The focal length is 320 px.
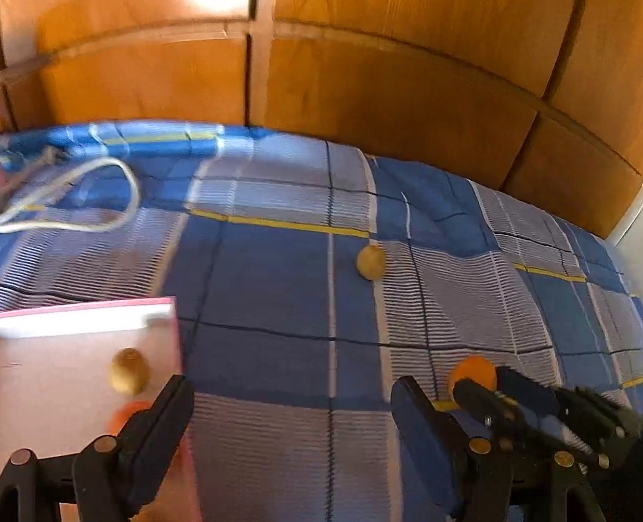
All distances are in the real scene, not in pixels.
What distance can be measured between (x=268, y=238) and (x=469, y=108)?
0.31m

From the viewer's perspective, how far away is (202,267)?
237 millimetres

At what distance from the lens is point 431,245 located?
30.3 centimetres

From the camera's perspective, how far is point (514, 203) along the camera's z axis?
0.39 m

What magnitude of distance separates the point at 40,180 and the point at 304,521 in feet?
1.50

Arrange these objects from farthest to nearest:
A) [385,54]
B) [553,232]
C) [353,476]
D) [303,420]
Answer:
[553,232], [385,54], [303,420], [353,476]

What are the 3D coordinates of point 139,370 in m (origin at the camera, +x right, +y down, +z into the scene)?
(-0.102, 0.060, 0.152)

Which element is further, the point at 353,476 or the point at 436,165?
the point at 436,165

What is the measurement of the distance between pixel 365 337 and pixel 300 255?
0.09 metres

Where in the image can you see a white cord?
(79,226)

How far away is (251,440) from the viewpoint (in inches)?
6.26

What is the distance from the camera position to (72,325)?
0.16m

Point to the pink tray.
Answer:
(170, 318)

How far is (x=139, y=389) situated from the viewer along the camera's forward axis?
0.15 meters

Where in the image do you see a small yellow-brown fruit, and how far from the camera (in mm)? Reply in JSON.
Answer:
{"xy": [370, 262], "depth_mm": 254}

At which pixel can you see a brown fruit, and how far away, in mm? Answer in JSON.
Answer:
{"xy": [128, 371], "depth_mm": 147}

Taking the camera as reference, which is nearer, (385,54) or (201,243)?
(201,243)

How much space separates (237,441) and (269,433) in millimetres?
19

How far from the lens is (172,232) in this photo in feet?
0.82

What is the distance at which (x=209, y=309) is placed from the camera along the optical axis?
214 mm

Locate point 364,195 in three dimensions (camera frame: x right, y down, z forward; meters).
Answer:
(0.042, -0.065, 0.309)
